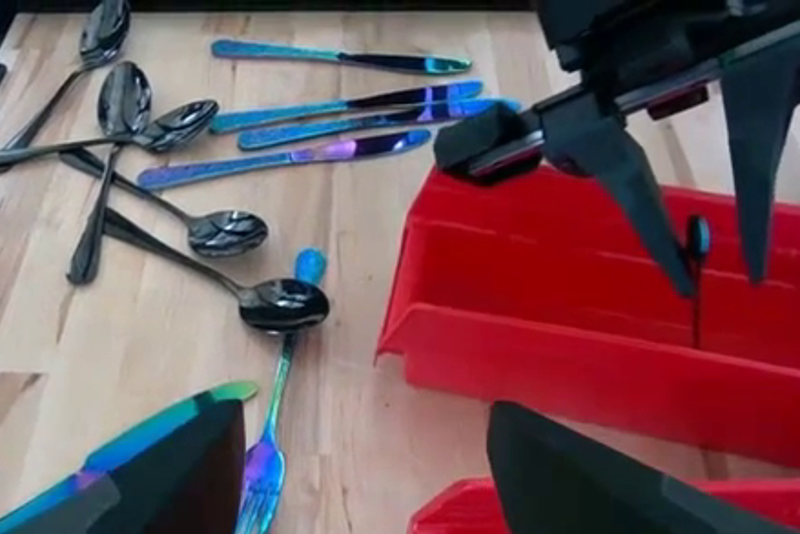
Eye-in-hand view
the small fork along-axis distance ahead of gripper = 7 in
tool-frame planar end effector move to the small fork = 2 in left, then 5 in down
